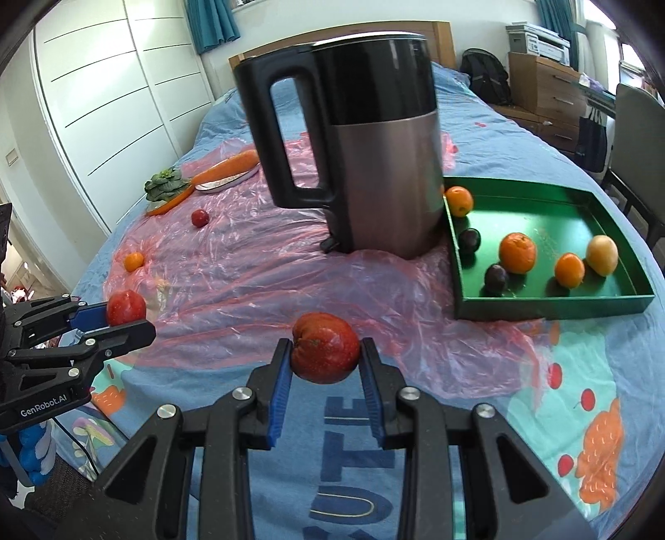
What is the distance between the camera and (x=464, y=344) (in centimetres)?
18.3

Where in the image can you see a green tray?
(553, 309)

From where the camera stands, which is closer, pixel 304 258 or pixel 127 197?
pixel 304 258

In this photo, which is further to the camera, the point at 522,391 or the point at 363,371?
the point at 522,391

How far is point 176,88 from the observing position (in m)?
1.146

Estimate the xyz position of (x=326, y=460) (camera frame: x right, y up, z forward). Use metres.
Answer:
(0.001, -0.139, 0.160)

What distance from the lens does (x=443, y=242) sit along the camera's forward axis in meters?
0.276

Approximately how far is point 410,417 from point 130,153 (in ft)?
5.060

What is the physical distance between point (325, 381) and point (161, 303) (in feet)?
1.044

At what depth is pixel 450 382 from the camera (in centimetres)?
16.5

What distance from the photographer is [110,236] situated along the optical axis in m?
0.610

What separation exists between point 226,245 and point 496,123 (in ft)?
2.816

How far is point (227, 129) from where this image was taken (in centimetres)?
107.6

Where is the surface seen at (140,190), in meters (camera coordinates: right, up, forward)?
(-0.993, 0.477, 1.058)

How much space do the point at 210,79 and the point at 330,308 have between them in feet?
7.272

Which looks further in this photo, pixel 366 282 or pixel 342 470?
pixel 366 282

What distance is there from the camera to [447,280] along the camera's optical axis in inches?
9.33

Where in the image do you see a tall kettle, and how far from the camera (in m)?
[374,145], 0.192 m

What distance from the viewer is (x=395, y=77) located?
0.479ft
